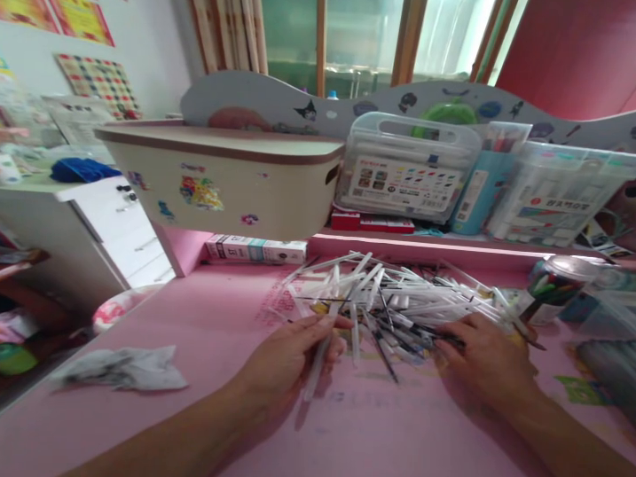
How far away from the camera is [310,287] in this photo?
465 millimetres

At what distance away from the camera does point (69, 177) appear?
82.3 centimetres

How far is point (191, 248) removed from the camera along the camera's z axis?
1.670 feet

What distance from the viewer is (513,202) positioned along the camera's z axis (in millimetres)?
313

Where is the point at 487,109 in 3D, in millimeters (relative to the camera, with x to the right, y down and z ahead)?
(228, -229, 345)

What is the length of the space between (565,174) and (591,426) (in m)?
0.361

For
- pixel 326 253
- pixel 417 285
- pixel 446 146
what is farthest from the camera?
pixel 326 253

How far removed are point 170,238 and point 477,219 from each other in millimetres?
459

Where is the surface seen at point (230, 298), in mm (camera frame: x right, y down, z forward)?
(-132, 126, 453)

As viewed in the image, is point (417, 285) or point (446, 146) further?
point (417, 285)

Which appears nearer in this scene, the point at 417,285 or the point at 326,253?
the point at 417,285

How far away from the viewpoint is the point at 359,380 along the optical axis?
0.302 meters

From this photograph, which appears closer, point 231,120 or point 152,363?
point 152,363

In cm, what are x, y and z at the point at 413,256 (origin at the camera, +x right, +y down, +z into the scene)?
(19.9, 4.8, 54.0)

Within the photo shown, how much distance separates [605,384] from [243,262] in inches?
22.97

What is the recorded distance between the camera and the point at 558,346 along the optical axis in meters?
0.333

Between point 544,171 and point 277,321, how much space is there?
1.375ft

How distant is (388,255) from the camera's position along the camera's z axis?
543 mm

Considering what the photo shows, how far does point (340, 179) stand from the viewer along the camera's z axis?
1.223ft

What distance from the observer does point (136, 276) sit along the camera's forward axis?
1.063 m

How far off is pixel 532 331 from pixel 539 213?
0.236 m

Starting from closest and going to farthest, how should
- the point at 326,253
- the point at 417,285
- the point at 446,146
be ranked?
the point at 446,146 < the point at 417,285 < the point at 326,253

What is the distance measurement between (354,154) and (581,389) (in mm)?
471
